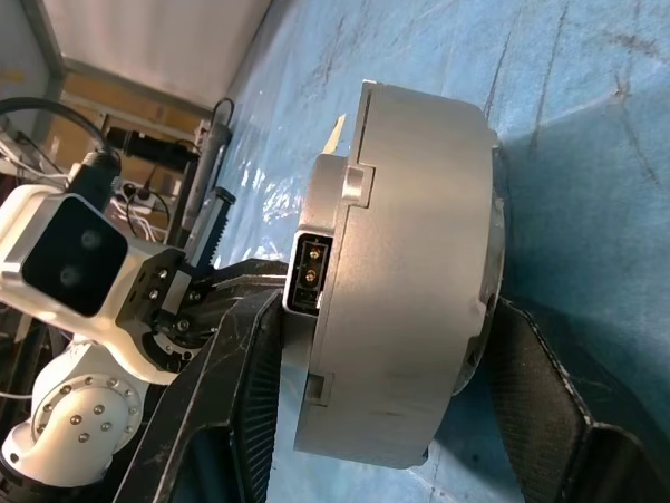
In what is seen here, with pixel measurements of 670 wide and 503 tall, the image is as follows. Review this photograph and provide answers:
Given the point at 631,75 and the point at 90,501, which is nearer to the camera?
the point at 631,75

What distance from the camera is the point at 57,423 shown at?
25.0 centimetres

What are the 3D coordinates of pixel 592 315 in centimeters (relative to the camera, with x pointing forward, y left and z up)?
(8.9, -5.2, -1.3)

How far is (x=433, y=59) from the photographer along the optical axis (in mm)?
185

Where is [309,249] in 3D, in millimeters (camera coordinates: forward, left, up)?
(94, 5, 0)

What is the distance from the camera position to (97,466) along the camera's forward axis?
263 millimetres

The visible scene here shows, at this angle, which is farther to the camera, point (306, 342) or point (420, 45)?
point (420, 45)

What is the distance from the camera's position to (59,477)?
0.256m

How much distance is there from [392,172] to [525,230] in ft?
0.152

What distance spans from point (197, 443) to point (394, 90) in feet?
0.271

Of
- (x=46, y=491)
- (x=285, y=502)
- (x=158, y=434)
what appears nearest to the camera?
(x=158, y=434)

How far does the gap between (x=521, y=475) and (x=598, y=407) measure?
2.6 cm

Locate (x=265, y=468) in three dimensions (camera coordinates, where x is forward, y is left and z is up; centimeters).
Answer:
(7.9, 1.3, -4.0)

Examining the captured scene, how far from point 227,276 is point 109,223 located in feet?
0.190

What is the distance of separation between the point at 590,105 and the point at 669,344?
58mm

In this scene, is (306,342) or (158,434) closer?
(158,434)

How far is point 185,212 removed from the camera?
31.30 inches

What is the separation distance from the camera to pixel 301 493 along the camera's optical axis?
0.607ft

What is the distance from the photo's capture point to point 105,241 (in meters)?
0.188

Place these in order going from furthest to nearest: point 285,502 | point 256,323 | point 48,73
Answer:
point 48,73 → point 285,502 → point 256,323

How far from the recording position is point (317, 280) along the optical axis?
0.093 metres

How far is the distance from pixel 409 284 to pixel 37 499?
293 mm

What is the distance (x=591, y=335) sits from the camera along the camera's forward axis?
0.088m
